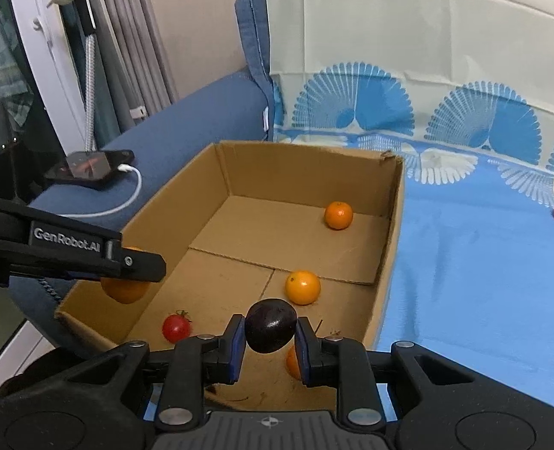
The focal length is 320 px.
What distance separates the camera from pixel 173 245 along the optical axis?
16.38 inches

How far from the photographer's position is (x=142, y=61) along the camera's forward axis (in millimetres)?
876

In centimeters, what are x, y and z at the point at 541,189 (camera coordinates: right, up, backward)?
(50.9, 7.9, -46.2)

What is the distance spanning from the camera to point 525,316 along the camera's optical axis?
0.980 ft

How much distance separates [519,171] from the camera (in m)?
0.507

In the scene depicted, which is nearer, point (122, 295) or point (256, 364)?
point (122, 295)

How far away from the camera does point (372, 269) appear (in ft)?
1.208

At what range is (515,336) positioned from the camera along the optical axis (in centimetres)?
28.3

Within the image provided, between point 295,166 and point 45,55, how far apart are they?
1003mm

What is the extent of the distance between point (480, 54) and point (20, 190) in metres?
1.710

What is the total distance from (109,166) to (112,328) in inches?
8.11

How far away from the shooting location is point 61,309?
0.830ft

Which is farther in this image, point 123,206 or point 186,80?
point 186,80

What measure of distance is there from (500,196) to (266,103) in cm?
51.6

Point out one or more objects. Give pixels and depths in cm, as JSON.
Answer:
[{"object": "dark plum", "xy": [271, 323], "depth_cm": 12.4}]

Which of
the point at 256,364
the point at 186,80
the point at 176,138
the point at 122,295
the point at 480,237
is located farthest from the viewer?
the point at 186,80

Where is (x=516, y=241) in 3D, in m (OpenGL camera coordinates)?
(0.367, -0.017, -0.391)

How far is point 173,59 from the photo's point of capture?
974 mm
